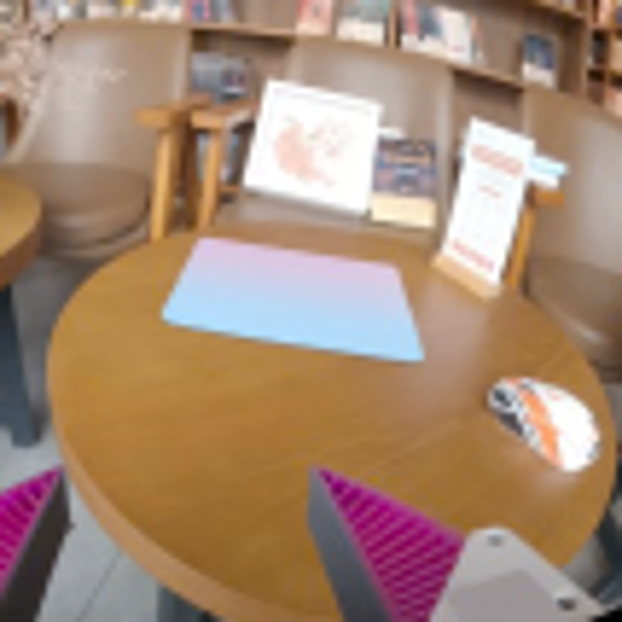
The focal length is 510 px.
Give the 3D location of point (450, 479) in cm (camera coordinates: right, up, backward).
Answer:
(11.4, -12.9, -37.3)

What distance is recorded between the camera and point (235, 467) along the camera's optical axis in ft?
1.139

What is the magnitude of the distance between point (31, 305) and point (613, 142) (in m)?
1.770

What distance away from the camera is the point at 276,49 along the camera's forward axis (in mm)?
2126

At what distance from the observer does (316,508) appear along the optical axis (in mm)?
149

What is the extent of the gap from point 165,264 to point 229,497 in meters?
0.335

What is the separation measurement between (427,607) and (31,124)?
1443 millimetres

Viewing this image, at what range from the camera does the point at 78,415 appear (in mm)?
354

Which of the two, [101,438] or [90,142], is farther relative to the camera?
[90,142]

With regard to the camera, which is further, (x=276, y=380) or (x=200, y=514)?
(x=276, y=380)

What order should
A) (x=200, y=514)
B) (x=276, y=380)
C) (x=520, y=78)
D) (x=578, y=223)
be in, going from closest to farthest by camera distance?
(x=200, y=514)
(x=276, y=380)
(x=578, y=223)
(x=520, y=78)

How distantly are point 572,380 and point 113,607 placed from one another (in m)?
0.749

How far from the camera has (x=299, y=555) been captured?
0.969 feet

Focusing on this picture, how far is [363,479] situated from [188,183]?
3.923 ft

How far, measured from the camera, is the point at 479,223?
65.8 centimetres

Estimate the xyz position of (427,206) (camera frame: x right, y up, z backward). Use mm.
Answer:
(275, 233, -1138)

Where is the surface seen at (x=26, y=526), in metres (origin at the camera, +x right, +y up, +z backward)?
(-0.067, -0.056, -0.104)

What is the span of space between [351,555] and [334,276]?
0.526 meters

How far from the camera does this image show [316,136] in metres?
1.163

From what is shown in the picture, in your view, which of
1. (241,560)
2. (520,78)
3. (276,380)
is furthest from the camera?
(520,78)

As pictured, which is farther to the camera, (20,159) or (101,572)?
(20,159)

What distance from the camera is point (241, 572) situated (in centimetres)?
27.7

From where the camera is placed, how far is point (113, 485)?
0.309 meters
